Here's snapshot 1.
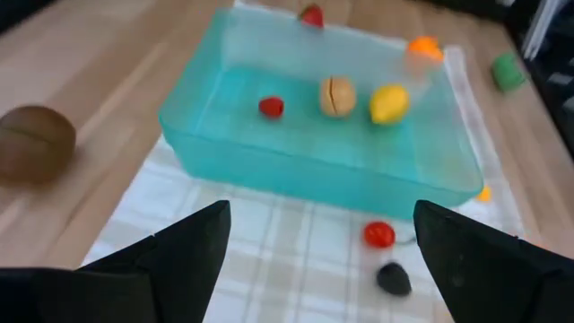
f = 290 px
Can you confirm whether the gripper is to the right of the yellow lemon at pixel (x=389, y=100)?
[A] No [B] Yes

A

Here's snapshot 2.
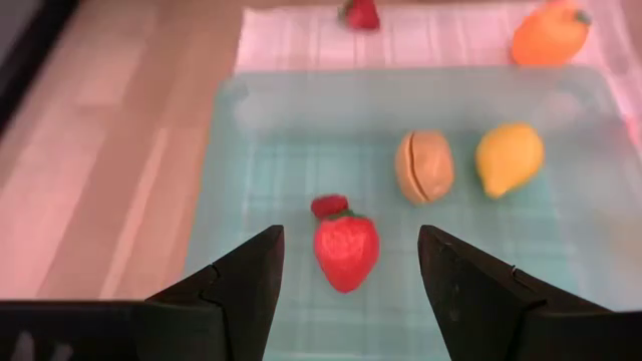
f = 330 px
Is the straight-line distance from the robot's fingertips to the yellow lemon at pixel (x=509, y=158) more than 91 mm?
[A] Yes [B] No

A

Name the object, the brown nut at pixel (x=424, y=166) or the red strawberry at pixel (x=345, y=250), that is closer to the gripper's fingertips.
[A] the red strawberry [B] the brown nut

A

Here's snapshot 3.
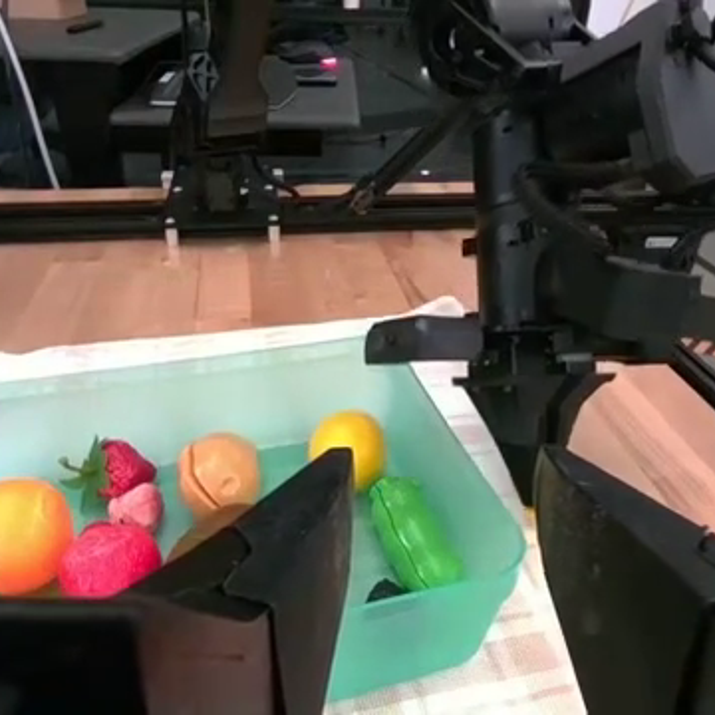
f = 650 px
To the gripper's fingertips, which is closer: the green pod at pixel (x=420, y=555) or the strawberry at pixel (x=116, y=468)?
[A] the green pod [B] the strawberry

A

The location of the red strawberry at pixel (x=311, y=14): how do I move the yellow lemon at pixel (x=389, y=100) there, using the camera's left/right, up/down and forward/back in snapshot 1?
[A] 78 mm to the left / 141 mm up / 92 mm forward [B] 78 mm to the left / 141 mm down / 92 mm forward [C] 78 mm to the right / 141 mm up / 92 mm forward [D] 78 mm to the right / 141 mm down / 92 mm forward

A

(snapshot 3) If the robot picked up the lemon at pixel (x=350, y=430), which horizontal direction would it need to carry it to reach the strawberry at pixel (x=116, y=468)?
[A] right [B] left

B

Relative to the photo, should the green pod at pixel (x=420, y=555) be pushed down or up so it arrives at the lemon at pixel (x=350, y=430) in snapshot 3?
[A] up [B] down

A

